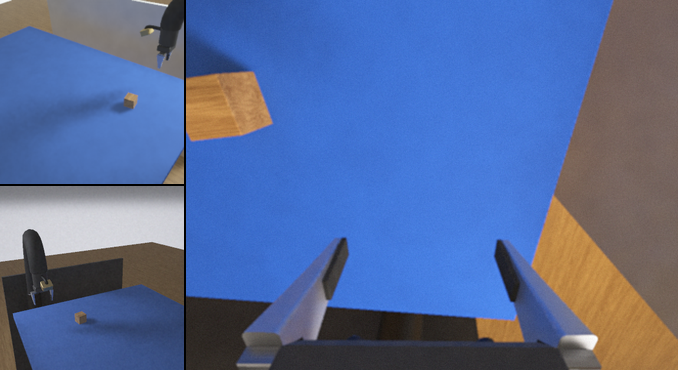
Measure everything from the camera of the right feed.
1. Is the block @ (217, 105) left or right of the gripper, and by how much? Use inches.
5.9 in left
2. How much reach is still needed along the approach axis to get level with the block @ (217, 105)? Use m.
0.093 m
